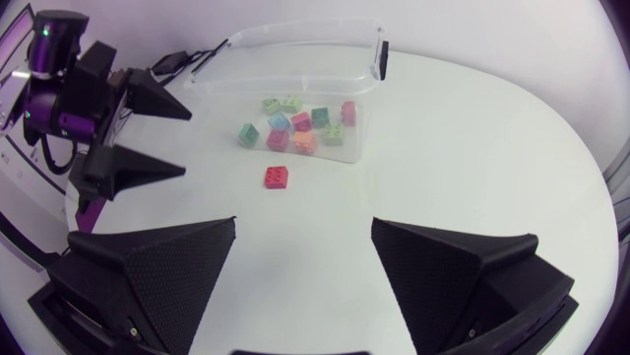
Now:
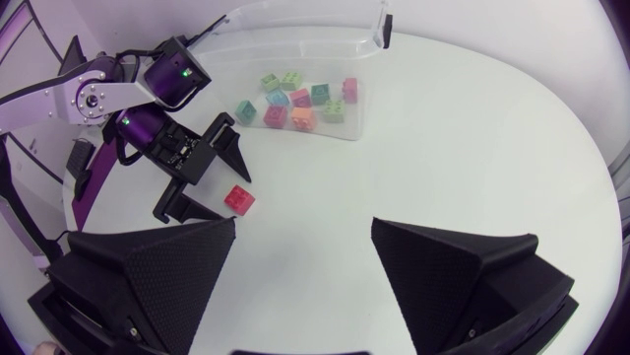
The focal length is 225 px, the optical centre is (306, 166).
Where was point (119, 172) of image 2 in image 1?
hidden
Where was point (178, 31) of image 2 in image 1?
[180, 46]
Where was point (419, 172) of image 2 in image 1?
[414, 190]
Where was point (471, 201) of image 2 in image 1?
[462, 216]
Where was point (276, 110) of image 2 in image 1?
[278, 134]
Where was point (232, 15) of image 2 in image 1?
[234, 39]
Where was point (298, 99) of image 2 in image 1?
[299, 122]
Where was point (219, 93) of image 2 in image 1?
[222, 117]
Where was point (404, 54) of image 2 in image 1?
[399, 73]
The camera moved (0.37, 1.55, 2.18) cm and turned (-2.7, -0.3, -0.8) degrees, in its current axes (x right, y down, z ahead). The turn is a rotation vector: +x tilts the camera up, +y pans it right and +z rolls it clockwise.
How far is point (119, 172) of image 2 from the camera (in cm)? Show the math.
In image 1: hidden, so can't triangulate
Depth by eye ≈ 46.0 cm
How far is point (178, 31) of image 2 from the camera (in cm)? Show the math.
In image 1: (180, 46)
Lens distortion: too large to triangulate
Depth by eye ≈ 84.5 cm
